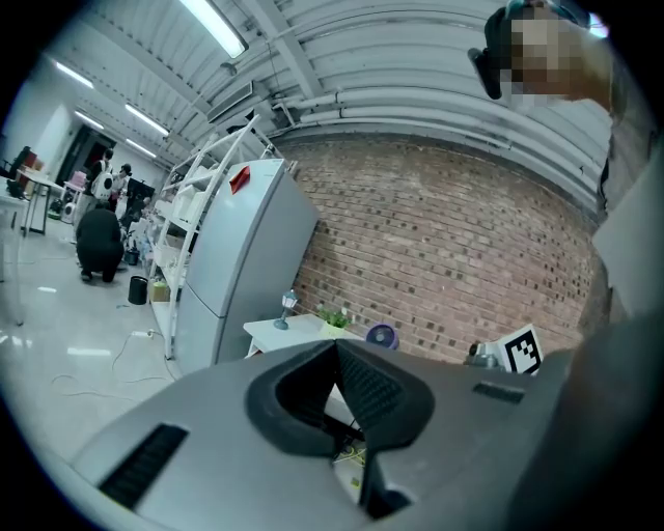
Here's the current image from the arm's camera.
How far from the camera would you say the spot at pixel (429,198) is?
97.8 centimeters.
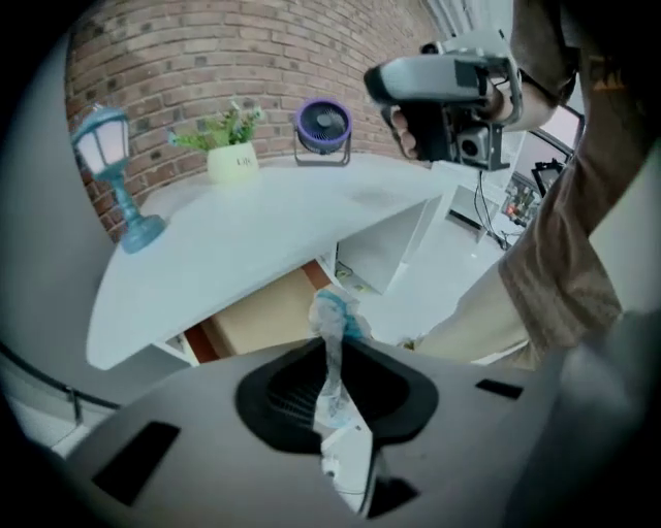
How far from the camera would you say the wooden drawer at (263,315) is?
32.3 centimeters.
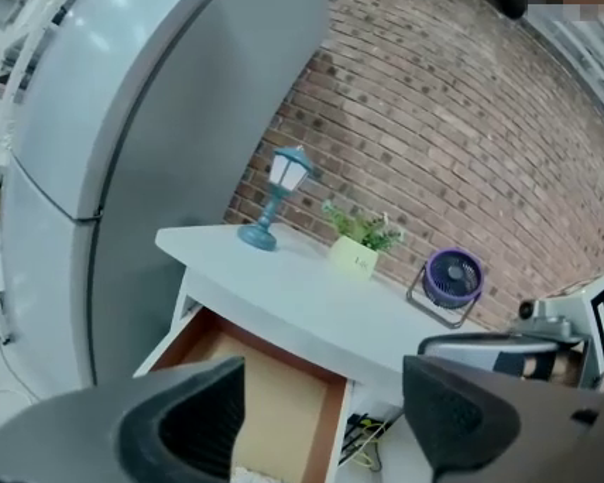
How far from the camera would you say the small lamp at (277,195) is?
36.8 centimeters.
